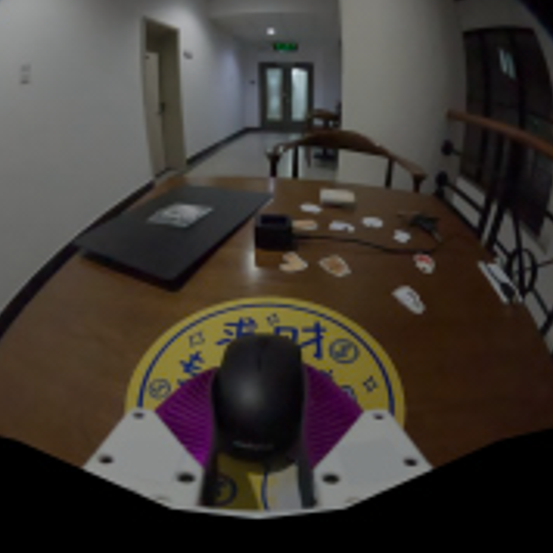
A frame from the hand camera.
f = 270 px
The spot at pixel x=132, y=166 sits 7.5 ft from the camera.
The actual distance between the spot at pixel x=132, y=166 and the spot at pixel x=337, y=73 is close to 17.8 ft.
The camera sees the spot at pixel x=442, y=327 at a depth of 0.8 ft.
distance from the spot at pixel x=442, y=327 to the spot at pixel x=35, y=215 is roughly 6.8 ft
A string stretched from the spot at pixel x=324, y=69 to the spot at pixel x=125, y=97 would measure 17.1 ft.
